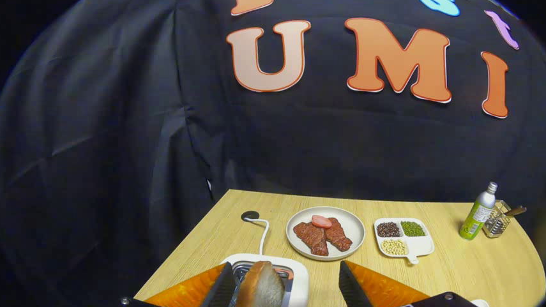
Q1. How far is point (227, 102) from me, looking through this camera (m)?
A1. 0.83 m

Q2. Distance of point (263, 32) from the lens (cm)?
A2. 64 cm

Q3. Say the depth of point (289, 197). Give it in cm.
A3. 67 cm

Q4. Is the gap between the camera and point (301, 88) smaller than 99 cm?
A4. Yep

